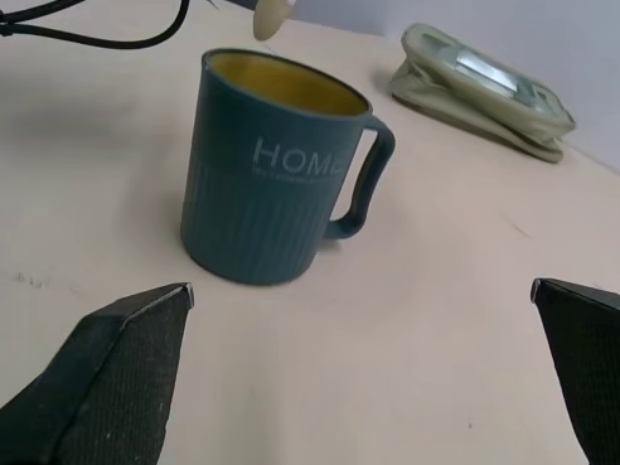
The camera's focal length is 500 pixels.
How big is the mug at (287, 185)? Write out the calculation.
Actual size ≈ 11.4 cm
Edges: (274, 284), (303, 64)
Size in the image = √((303 - 274)² + (284 - 64)²) = 222 px
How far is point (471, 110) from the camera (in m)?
0.622
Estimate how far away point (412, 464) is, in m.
0.195
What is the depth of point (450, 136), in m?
0.593
